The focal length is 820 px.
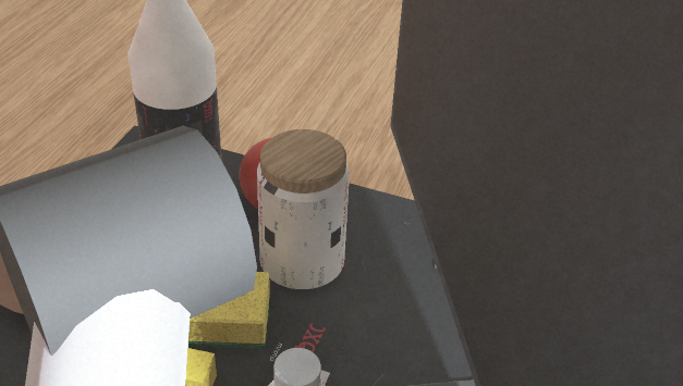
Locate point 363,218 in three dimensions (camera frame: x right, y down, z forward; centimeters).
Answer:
(2.2, 2.6, 84.6)

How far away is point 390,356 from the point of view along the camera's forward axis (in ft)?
2.346

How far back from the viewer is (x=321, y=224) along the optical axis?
0.712 meters

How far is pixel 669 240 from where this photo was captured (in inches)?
11.44

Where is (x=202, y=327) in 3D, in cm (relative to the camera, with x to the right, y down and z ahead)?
(-11.8, 11.4, 69.6)

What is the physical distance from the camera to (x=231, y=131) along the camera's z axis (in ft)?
7.883

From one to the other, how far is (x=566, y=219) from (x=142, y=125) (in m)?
0.476

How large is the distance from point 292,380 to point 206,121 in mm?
306

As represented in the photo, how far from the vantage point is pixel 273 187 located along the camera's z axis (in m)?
0.696

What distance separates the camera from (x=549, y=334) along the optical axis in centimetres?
40.6

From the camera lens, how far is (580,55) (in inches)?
13.75

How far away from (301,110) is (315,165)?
1.817 metres

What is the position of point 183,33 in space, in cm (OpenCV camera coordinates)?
(-13.4, -13.6, 69.3)

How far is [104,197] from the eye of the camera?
11.75 inches

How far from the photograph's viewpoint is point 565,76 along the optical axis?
0.365m

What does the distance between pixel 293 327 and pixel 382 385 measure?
9.6cm
